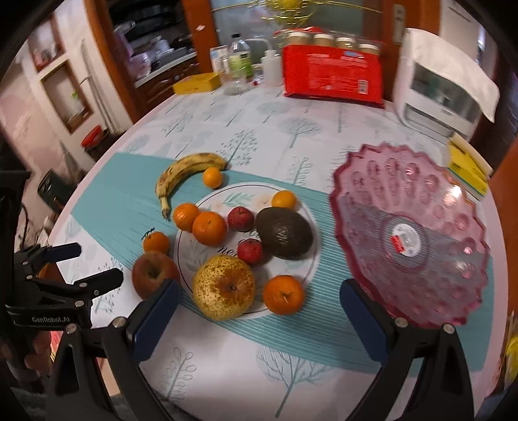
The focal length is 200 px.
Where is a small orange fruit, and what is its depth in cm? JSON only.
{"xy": [283, 293], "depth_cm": 18.9}
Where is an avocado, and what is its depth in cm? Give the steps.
Position in the image: (285, 233)
Edges: (256, 229), (313, 237)
Size in the image = sqrt((313 - 256)^2 + (237 - 229)^2) = 58 px
Real size: about 6.5 cm
Depth = focal length * real size / size in the image = 200 * 6.5 / 58 = 22.4 cm
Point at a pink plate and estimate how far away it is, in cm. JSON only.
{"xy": [411, 234], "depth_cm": 23.3}
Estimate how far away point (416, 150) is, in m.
0.331
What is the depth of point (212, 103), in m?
0.503
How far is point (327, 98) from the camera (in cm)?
45.4
